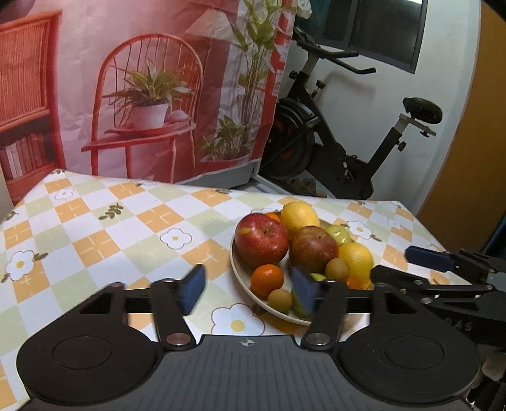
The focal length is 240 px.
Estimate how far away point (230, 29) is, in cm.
71.5
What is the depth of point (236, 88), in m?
0.934
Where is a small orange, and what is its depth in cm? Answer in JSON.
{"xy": [268, 279], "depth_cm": 24.4}
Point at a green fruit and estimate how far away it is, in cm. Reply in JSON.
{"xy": [341, 236], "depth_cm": 31.4}
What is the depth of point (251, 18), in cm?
74.1
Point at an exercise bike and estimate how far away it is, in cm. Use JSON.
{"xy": [292, 150], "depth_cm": 131.0}
